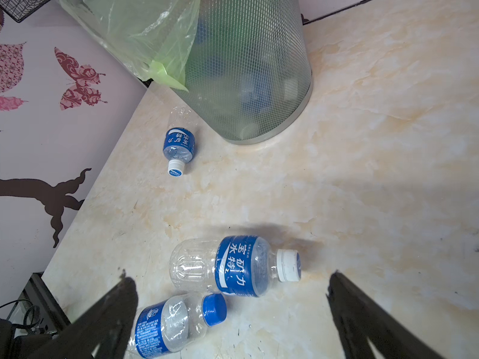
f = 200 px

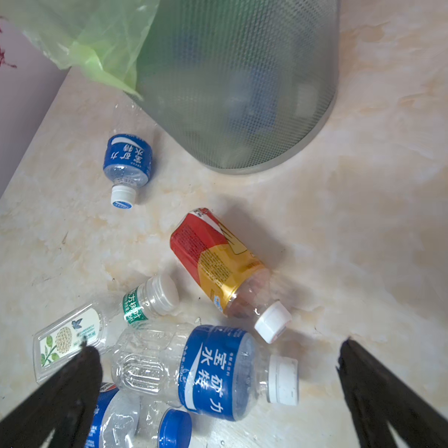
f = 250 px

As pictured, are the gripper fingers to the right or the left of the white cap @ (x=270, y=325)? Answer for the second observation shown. left
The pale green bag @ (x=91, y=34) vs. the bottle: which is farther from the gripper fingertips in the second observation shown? the pale green bag
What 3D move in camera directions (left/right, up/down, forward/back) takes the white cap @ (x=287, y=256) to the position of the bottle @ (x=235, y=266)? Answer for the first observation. left: 5.6 centimeters, down: 1.1 centimeters and forward: 0.2 centimeters
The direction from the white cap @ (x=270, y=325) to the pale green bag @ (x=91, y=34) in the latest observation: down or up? up
